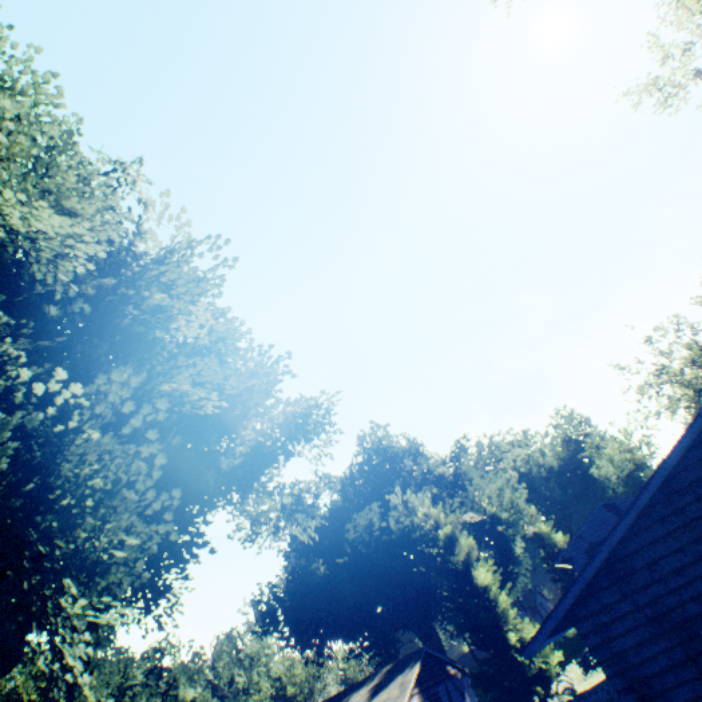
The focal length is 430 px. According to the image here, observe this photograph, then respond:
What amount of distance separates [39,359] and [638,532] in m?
19.0

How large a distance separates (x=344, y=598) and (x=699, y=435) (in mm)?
38626

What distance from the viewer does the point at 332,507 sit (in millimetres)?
53585

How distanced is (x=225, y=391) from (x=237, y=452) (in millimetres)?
5628

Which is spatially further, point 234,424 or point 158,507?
point 234,424

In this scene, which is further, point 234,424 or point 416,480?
point 416,480

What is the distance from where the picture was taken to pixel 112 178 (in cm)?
2146

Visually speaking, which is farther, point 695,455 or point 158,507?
point 158,507

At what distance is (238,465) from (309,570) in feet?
51.5

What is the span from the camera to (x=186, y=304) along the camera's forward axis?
2084 cm

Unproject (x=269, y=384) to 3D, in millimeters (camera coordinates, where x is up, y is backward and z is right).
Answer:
(-2378, -31454, -6162)

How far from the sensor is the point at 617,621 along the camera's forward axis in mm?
10065

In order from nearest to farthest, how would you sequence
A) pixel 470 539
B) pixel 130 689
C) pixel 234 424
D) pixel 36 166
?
pixel 36 166 → pixel 234 424 → pixel 470 539 → pixel 130 689

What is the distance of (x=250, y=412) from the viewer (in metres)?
31.6

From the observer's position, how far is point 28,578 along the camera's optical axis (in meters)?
15.2

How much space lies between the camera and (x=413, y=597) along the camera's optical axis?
4130cm

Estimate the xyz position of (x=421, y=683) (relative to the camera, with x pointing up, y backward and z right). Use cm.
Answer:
(-2113, -2924, 434)

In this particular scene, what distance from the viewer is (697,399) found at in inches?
1878

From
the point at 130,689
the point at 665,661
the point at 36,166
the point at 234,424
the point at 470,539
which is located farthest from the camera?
the point at 130,689

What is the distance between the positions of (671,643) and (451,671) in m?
29.6

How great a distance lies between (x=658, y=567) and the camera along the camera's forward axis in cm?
1004

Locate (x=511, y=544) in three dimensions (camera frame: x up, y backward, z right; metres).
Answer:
(-21.15, -50.04, 17.38)

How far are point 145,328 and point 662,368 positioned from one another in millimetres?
51505
